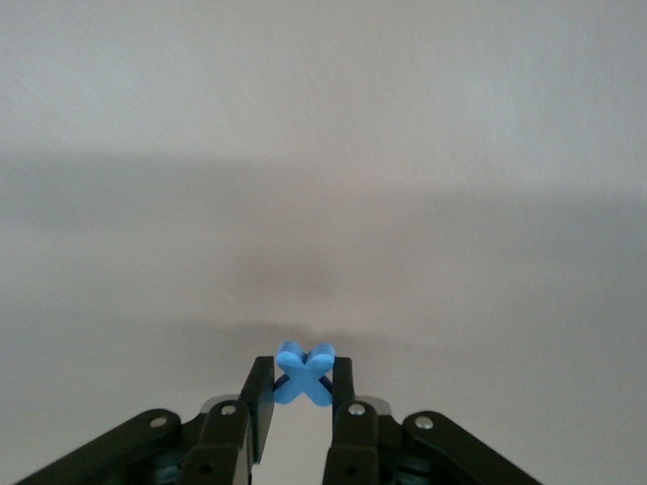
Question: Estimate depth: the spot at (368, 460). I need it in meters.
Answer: The camera is separated from the spot at (368, 460) by 0.088 meters.

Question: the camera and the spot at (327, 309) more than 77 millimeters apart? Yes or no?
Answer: Yes.

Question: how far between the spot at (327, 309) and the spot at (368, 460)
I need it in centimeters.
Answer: Measured point to point, the spot at (327, 309) and the spot at (368, 460) are 9.1 centimeters apart.

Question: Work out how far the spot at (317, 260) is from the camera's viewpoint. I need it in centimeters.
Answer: The z-distance from the camera to the spot at (317, 260) is 17.1 centimeters.

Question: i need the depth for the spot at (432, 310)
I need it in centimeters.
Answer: Looking through the camera, the spot at (432, 310) is about 17.5 centimeters away.

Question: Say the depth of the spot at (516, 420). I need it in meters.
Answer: In camera coordinates, the spot at (516, 420) has a depth of 0.186 meters.

